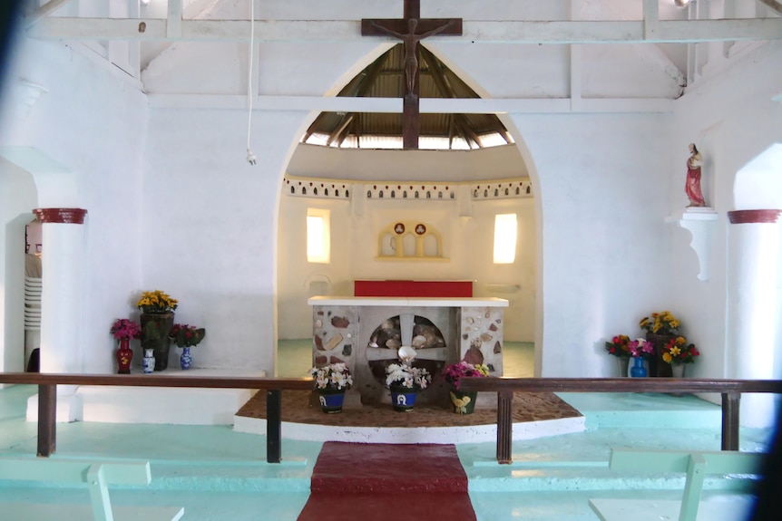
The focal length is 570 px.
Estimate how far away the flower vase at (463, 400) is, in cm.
604.7
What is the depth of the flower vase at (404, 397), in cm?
608.2
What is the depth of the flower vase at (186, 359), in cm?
739.1
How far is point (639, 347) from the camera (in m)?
7.227
